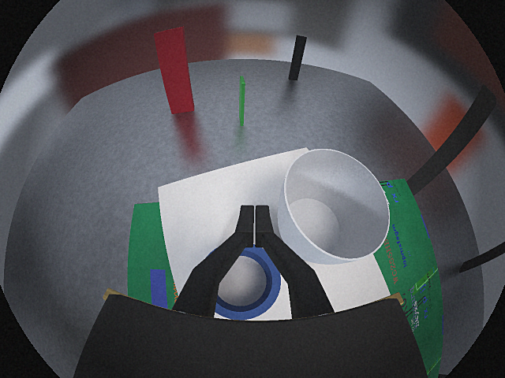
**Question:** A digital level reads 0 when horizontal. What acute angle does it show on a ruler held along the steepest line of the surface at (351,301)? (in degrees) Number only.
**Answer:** 0

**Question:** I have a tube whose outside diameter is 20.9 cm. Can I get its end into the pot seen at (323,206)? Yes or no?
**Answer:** no

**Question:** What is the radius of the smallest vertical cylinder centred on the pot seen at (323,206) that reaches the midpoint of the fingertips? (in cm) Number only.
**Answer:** 11.3

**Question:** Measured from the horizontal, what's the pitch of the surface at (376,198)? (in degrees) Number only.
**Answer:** 88

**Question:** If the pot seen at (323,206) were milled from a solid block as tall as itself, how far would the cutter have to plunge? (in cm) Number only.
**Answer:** 10.6

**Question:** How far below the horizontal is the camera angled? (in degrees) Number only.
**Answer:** 58

